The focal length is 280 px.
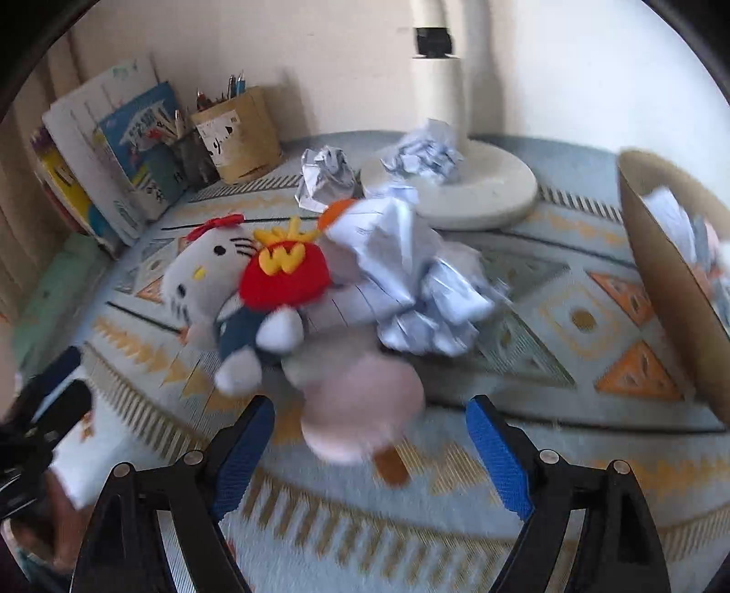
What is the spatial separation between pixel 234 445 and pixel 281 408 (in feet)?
0.215

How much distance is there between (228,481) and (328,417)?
52 millimetres

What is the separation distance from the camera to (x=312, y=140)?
0.307m

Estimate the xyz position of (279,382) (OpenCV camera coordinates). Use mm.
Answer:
(-48, 34, 147)

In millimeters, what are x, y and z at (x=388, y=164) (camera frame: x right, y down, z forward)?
(17, -127, 205)

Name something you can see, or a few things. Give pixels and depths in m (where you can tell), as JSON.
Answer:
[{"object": "brown paper basket", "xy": [671, 274]}, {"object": "lamp", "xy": [487, 190], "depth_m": 0.189}, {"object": "Hello Kitty plush", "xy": [219, 283], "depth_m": 0.106}]

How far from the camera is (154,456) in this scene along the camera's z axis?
115mm

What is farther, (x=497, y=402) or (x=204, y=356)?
(x=204, y=356)

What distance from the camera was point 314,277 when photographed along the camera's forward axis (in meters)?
0.109

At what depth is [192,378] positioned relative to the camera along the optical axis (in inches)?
5.64

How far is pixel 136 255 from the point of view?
0.816 ft

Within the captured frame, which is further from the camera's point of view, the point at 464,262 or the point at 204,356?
the point at 204,356

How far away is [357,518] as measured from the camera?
103 mm

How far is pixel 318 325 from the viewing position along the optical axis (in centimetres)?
11.2

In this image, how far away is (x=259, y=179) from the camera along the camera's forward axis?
0.930 feet

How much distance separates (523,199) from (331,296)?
0.173 meters

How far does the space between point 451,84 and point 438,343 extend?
214 millimetres
